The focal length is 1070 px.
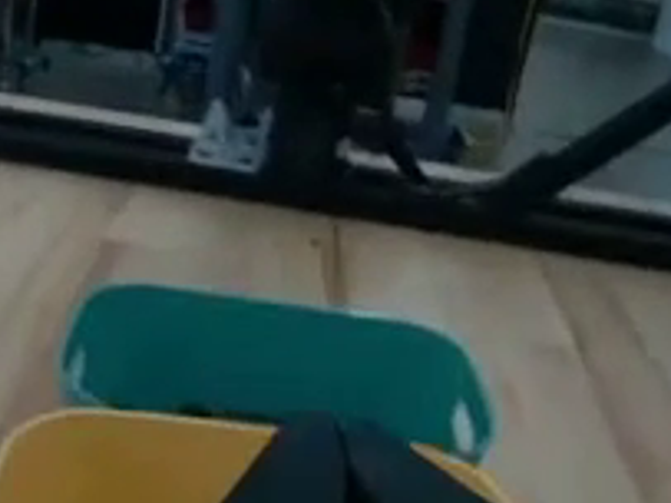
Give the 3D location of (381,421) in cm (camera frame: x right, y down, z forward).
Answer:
(1.8, 7.0, 44.4)

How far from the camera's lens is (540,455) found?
490 millimetres

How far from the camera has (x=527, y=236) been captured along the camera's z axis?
767mm

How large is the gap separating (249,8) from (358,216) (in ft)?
0.533

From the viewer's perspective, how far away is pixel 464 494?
86 millimetres

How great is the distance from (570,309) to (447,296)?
0.078m

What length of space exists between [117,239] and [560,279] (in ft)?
0.947

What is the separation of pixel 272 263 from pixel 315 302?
55mm

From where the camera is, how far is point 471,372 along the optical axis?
417mm

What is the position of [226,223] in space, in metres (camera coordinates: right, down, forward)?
(-0.073, -0.018, 0.698)

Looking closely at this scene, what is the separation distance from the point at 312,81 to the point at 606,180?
0.309 metres

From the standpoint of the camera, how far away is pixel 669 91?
2.406ft

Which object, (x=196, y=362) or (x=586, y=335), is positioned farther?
(x=586, y=335)

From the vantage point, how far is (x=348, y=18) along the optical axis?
2.259 feet

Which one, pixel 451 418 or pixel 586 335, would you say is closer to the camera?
pixel 451 418

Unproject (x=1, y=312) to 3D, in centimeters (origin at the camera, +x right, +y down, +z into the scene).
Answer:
(-16.7, 3.1, 52.1)

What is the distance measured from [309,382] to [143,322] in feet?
0.239

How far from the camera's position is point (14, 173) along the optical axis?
0.717 meters

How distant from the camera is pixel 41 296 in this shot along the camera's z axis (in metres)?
0.545

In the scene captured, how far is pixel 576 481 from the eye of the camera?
0.474 m
